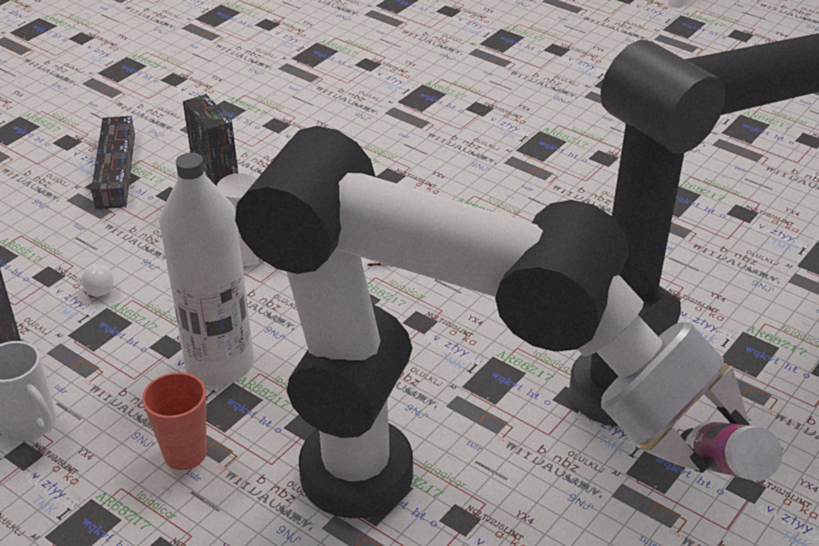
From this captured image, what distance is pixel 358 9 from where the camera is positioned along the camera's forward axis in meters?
2.300

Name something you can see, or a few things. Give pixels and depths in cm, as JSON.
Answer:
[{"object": "box", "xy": [113, 163], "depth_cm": 187.3}]

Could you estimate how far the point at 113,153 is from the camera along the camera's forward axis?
189.3 cm

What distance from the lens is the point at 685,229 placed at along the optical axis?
1795mm

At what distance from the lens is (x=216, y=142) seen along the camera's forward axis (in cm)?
172.6

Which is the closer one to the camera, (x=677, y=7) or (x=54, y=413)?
(x=54, y=413)

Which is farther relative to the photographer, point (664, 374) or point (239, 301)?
point (239, 301)

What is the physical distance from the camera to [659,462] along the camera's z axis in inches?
57.60

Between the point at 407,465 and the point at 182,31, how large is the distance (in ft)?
3.687

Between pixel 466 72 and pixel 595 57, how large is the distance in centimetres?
22.7

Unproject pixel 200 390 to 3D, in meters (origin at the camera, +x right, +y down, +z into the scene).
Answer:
(-0.238, 0.134, 1.435)

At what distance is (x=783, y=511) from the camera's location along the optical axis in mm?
1407

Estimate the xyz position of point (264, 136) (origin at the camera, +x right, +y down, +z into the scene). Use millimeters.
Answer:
(-229, -217, 1989)

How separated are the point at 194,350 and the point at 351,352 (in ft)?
1.064

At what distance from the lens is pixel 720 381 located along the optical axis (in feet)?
3.922

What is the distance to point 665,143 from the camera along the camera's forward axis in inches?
49.04

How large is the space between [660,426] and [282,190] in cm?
41.1

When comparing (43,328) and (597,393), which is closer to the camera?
(597,393)
